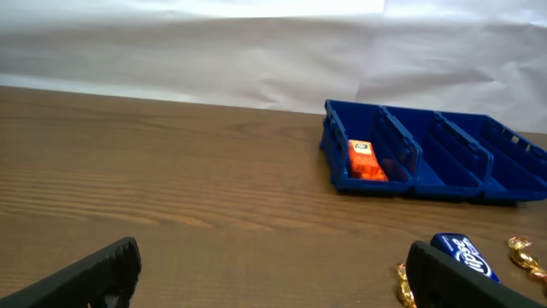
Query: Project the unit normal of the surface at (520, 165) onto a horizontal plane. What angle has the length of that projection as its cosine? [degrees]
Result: 1 deg.
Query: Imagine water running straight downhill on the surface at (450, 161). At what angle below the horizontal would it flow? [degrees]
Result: 88 deg.
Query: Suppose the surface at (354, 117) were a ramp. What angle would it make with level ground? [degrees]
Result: 88 deg.
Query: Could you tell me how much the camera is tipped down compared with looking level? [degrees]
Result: 32 deg.
